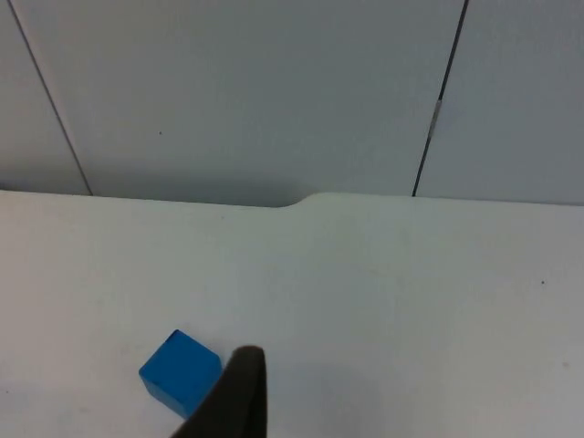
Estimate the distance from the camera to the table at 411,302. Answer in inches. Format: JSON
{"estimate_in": 23}

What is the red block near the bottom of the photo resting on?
The block is blue, and it's on a pale, flat surface.

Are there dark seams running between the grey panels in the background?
Yes, dark seams separate the grey panels.

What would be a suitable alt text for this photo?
A small block rests on a pale surface beside a dark gripper finger, with grey panels behind.

